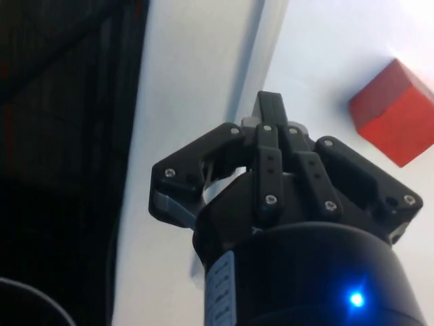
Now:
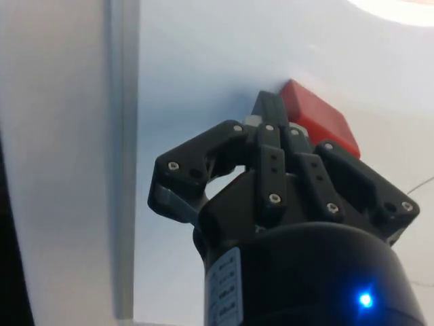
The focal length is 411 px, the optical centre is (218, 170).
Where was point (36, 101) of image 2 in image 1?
[181, 56]
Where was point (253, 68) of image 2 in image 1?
[377, 44]
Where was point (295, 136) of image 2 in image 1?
moved
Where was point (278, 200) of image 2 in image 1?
moved
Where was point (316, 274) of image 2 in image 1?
on the gripper
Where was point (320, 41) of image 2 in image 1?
out of view
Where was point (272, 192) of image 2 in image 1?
moved
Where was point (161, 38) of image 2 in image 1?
[303, 10]
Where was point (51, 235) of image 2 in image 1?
hidden
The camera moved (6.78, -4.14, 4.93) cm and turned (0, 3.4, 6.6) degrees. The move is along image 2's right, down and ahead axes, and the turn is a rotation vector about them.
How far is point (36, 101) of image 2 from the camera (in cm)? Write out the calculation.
Same point in image 1: (181, 56)
Lens distortion: small
Without the rotation = (181, 56) rotated by (0, -3.4, -6.6) degrees = (143, 62)
Shift in x = 143 − 36 = 107 px
Pixels from centre = 143 − 218 = -75 px
Depth = (focal length × move right − pixels from centre × move ahead) ÷ shift = (411 × 6.78 − (-75) × 4.93) ÷ 107 = (2786.58 − (-369.75)) ÷ 107 = 3156.33 ÷ 107 = 29.5 cm
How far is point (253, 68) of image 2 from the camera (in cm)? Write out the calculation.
Same point in image 1: (377, 44)
Lens distortion: small
Without the rotation = (377, 44) rotated by (0, -3.4, -6.6) degrees = (335, 31)
Shift in x = 335 − 253 = 82 px
Pixels from centre = 335 − 218 = 117 px
Depth = (focal length × move right − pixels from centre × move ahead) ÷ shift = (411 × 6.78 − 117 × 4.93) ÷ 82 = (2786.58 − 576.81) ÷ 82 = 2209.77 ÷ 82 = 26.9 cm
